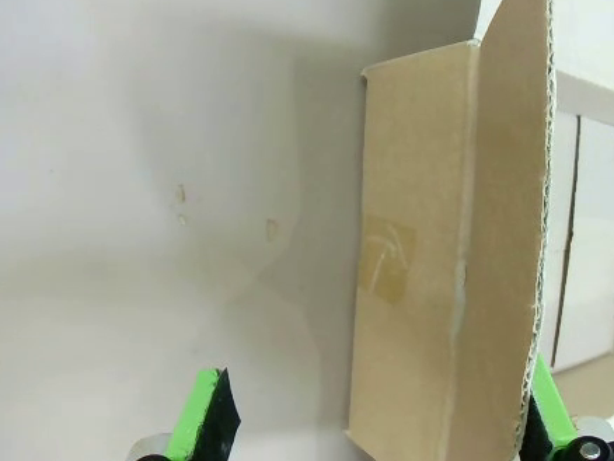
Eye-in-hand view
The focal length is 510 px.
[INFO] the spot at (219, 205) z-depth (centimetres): 28.3
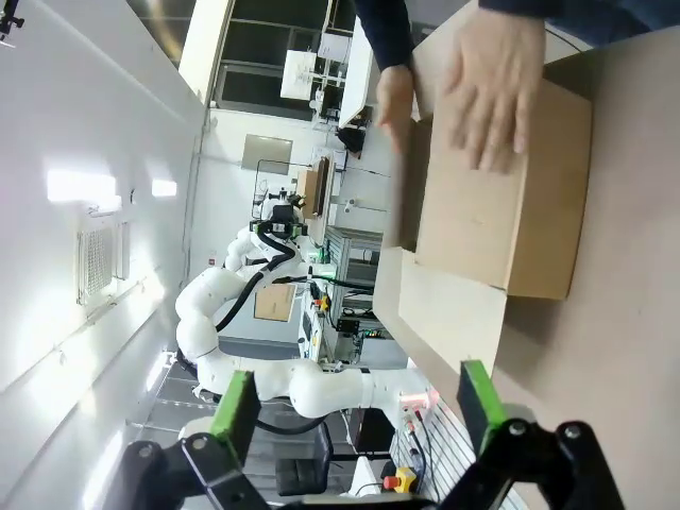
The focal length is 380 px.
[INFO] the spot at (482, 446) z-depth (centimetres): 10.0
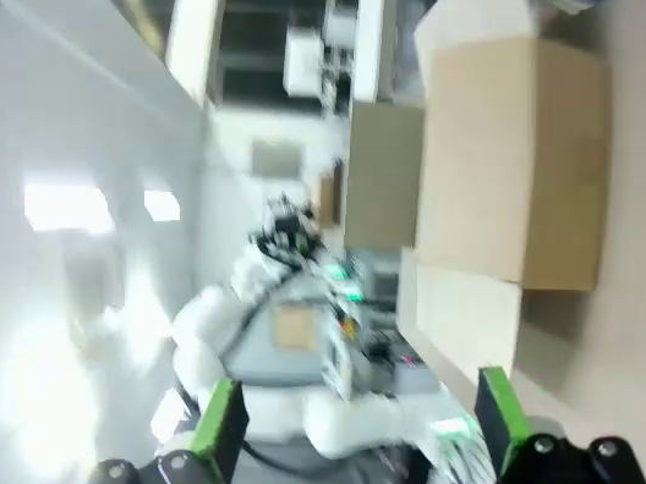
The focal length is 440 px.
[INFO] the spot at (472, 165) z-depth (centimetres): 44.9
